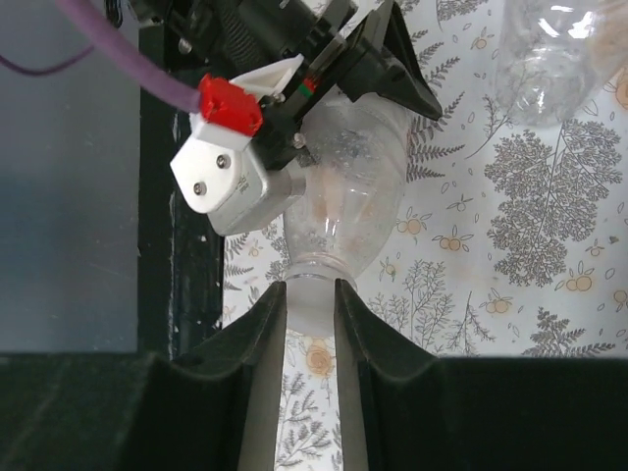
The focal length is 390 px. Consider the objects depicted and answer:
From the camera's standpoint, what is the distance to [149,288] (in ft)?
1.496

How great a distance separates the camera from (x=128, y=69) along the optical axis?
0.106m

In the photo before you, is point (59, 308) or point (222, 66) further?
point (59, 308)

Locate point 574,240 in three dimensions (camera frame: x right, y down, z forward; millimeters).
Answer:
(196, 1, 287)

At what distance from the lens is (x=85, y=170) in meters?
0.498

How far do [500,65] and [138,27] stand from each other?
40.1 centimetres

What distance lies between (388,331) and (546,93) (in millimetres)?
287

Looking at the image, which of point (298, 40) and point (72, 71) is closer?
point (298, 40)

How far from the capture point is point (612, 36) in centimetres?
27.4

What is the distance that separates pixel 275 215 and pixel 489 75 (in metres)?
0.244

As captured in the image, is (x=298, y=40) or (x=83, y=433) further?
(x=298, y=40)

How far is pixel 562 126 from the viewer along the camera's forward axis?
28.8 cm

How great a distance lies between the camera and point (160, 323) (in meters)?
0.452

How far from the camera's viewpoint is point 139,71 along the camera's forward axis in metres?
0.106

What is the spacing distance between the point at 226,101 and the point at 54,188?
0.527 metres

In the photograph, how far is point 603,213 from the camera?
0.917ft

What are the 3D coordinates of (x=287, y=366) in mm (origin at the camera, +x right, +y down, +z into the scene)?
(-26, 127, 387)

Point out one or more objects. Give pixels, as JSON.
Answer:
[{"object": "pale cap", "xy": [312, 283]}]
